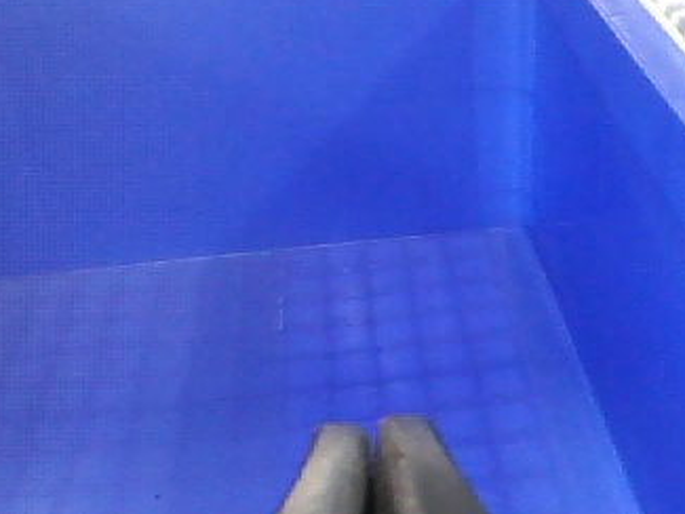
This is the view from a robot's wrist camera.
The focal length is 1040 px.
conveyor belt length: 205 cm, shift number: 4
Which of pixel column 331, row 150 or pixel column 603, row 114 is the shorter distance from the camera?
Pixel column 603, row 114.

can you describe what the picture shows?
a close view into a bright blue plastic container with nothing in it, with two dark grey gripper fingertips held together at the bottom.

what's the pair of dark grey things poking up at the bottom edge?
those are the tips of the gripper's fingers.

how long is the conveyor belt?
205 cm

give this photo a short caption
gripper inside an empty blue bin

